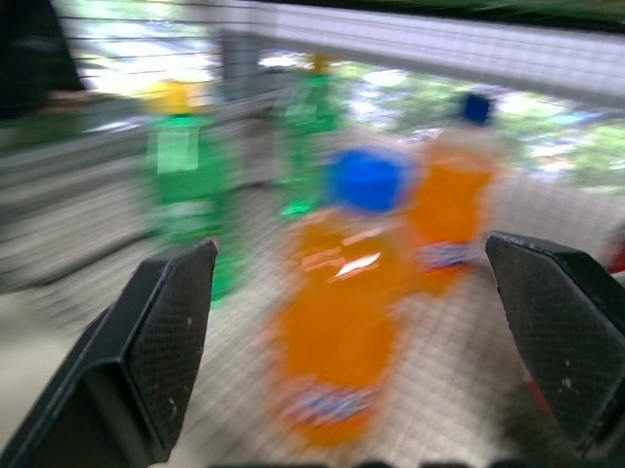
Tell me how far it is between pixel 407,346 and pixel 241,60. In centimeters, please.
67.5 centimeters
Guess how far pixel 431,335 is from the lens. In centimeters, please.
29.0 centimeters
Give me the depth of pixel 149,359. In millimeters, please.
64 millimeters
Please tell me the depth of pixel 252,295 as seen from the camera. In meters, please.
0.316 meters
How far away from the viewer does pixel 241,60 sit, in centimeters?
76.4 centimeters
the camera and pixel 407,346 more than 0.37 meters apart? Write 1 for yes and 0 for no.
0
